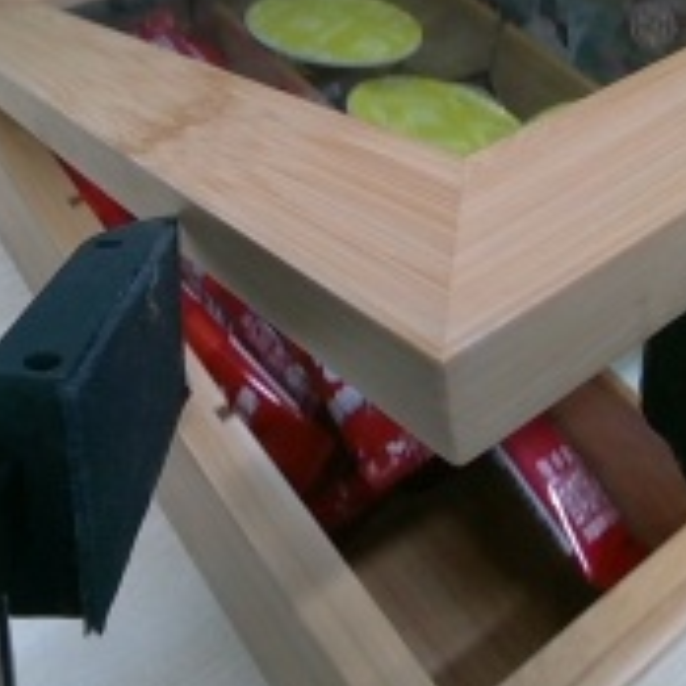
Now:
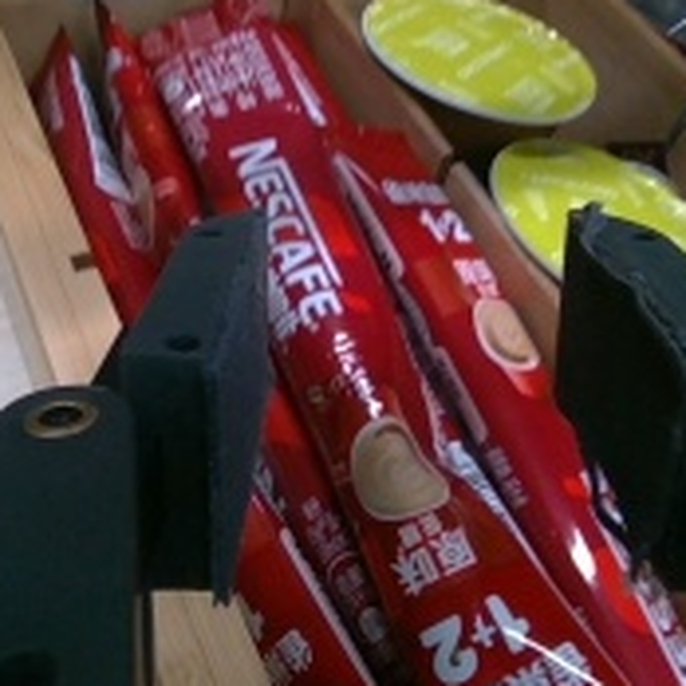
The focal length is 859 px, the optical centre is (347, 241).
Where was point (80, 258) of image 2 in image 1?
[74, 194]
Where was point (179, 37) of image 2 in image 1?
hidden
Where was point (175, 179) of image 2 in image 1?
hidden
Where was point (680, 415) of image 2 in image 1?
on the gripper
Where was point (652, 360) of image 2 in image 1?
on the gripper
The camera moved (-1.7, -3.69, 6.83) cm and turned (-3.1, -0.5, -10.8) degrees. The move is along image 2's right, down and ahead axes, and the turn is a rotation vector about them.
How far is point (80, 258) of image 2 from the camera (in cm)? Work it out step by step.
In image 1: (74, 194)
Lens distortion: small
Corrected for the turn = (74, 194) rotated by (3.1, 0.5, 10.8) degrees = (99, 98)
Shift in y = 98 - 258 = -160 px
Pixels from centre = 98 - 241 = -143 px
Depth = (focal length × move down - pixels from centre × move ahead) / shift = (859 × (-3.69) - (-143) × 6.83) / (-160) = (-3169.71 - (-976.69)) / (-160) = -2193.02 / (-160) = 13.7 cm
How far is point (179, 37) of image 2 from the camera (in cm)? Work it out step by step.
In image 1: hidden, so can't triangulate
Depth by eye ≈ 17.1 cm
